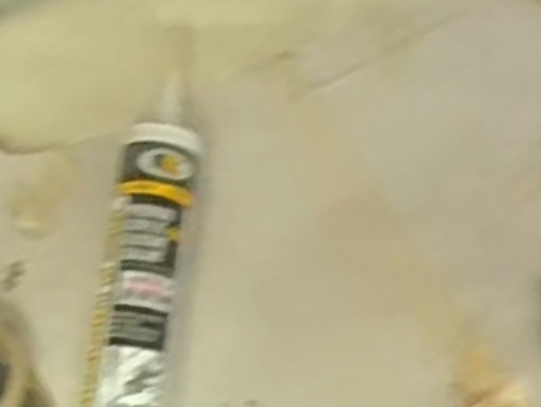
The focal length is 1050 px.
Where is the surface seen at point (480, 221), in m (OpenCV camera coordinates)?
(0.133, 0.012, 0.670)

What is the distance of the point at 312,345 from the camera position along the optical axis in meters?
0.65

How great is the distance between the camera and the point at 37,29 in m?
0.70

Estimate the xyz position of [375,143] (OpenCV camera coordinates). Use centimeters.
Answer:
(6.8, -3.9, 68.5)

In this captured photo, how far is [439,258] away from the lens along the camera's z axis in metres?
0.66

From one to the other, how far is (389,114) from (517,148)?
85 mm

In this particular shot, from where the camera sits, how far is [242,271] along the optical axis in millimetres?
659

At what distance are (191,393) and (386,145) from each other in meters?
0.20

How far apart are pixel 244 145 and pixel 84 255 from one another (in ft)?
0.41

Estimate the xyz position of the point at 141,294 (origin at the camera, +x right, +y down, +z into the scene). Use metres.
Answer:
(-0.074, 0.052, 0.604)

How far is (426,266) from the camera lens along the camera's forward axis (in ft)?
2.17

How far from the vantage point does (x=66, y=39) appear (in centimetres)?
69.6

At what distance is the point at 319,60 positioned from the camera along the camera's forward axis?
0.70 meters

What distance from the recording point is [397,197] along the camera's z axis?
26.60 inches

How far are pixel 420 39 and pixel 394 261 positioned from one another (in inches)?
5.94

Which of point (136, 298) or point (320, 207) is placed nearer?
point (136, 298)

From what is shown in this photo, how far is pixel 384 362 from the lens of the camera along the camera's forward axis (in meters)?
0.64

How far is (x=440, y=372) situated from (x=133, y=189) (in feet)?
0.71

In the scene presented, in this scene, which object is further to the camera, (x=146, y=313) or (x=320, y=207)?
(x=320, y=207)

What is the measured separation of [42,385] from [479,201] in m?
0.30

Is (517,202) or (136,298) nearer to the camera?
(136,298)
